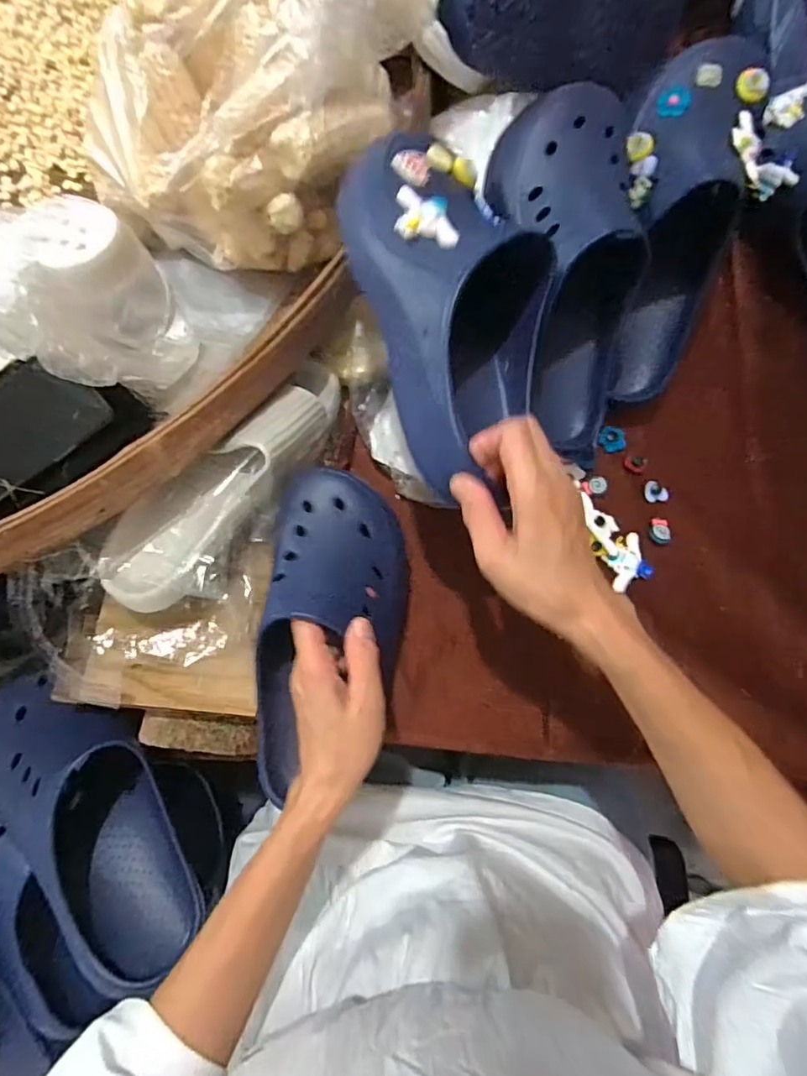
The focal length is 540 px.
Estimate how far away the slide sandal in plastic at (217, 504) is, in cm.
44.0
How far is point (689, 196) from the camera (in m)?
0.423
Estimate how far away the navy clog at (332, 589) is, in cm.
41.3
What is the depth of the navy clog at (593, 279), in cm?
43.1
